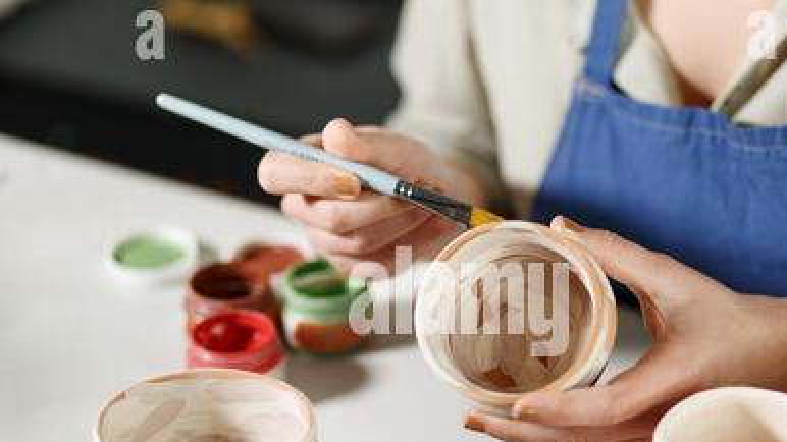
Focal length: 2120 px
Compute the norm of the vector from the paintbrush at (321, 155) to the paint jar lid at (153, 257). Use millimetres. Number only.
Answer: 194
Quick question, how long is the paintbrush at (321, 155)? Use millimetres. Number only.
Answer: 165
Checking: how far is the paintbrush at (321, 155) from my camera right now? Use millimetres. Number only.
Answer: 967
